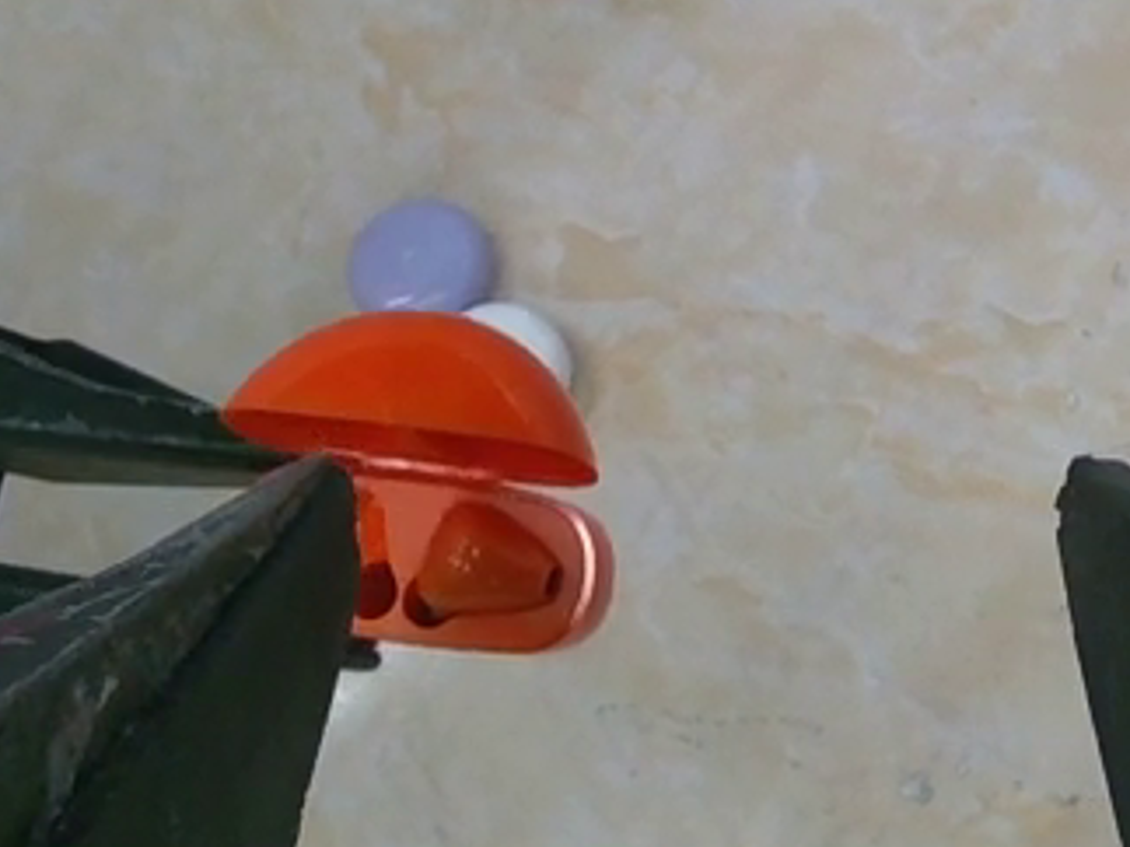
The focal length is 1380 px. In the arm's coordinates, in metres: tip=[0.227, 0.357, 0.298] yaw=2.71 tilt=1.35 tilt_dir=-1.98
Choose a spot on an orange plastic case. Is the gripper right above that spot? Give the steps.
Orange plastic case: at (428, 404)
Spot straight below the gripper: (844, 803)
Error right in the image ~ -0.035 m
Error up in the image ~ 0.012 m
Image right, in the arm's axes = (cos(yaw), sin(yaw)) = (cos(2.71), sin(2.71)) = (-0.908, 0.418)
Image up, in the arm's axes = (-sin(yaw), cos(yaw)) = (-0.418, -0.908)
Move = error right * image right + error up * image up = -0.035 * (-0.908, 0.418) + 0.012 * (-0.418, -0.908) = (0.027, -0.026) m
Goal = tip + move = (0.227, 0.357) + (0.027, -0.026) = (0.254, 0.331) m
Length of the move = sqrt(0.027**2 + (-0.026)**2) = 0.037 m
Lined up (within 0.02 m)? 0.037 >= 0.02, so no
